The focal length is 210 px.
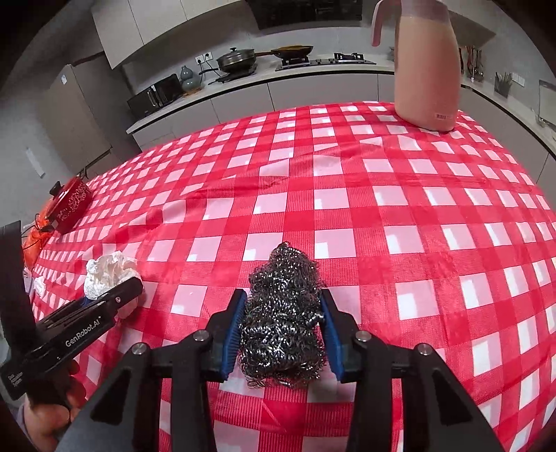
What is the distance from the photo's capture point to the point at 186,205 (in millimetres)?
248

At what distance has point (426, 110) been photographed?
240 mm

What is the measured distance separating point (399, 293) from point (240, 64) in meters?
1.83

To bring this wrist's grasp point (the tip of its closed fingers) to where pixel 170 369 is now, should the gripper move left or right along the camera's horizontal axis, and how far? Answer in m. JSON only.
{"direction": "left", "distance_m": 0.041}

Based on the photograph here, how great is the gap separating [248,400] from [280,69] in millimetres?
1705

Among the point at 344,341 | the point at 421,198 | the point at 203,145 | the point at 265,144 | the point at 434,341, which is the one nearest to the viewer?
the point at 344,341

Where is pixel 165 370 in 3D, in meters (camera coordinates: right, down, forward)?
(-0.042, 0.048, 0.059)

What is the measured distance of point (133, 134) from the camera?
1.47m

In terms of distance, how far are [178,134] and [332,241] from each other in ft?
6.05

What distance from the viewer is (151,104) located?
1.35 m

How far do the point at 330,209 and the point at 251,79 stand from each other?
4.878ft

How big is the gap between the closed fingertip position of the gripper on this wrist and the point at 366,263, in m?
0.08

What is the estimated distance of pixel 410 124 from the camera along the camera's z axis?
284 millimetres

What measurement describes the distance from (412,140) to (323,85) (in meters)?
1.29

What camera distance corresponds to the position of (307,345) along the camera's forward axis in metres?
0.09

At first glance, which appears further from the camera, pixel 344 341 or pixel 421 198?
pixel 421 198

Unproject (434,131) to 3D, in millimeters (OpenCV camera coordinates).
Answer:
(270, -188, 261)

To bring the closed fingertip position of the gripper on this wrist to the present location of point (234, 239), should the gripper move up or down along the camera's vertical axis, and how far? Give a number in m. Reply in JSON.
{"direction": "up", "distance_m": 0.037}

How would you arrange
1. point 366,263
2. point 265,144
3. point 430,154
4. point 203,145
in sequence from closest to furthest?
point 366,263 < point 430,154 < point 265,144 < point 203,145

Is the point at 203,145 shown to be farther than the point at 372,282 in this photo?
Yes

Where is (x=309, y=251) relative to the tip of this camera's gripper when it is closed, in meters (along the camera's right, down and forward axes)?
(0.024, -0.027, 0.051)

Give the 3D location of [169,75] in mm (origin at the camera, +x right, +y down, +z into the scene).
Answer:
(-1018, -1515, 1339)

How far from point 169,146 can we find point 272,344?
1.746ft

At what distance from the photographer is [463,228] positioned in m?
0.15

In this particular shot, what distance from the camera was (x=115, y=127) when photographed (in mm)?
1358

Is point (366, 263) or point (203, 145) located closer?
point (366, 263)

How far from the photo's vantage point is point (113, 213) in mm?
320
